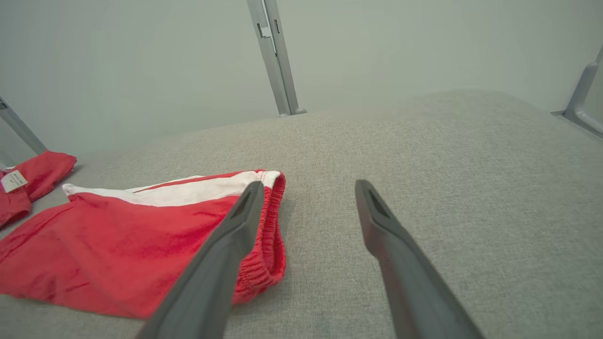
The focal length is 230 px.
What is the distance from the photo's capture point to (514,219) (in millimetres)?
179

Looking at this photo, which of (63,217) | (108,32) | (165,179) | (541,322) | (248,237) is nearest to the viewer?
(248,237)

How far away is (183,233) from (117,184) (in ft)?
0.711

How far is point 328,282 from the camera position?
0.170 meters

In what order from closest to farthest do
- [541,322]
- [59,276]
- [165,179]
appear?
[541,322] < [59,276] < [165,179]

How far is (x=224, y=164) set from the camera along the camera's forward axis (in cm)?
31.4

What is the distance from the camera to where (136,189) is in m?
0.293

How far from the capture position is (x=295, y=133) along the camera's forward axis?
1.162 ft

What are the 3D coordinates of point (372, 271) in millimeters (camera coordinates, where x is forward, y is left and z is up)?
(170, -53, -76)

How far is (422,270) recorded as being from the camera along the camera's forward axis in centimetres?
6.3

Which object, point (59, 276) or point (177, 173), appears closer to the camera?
point (59, 276)

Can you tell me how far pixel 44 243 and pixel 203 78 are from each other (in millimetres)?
580

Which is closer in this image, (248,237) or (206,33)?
(248,237)

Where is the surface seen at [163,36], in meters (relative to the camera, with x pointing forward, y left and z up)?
(0.613, 0.375, 0.360)

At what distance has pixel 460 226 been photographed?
183 mm

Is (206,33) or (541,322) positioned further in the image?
(206,33)

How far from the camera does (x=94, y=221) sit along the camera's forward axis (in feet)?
0.754

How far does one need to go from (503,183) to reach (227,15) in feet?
2.195

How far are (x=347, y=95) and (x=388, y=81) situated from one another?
0.411ft

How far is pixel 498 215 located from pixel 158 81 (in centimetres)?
83.5

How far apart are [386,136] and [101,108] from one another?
35.51 inches

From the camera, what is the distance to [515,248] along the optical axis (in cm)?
16.3

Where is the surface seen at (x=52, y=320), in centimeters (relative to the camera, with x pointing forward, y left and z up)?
(18.7, 21.9, -13.4)
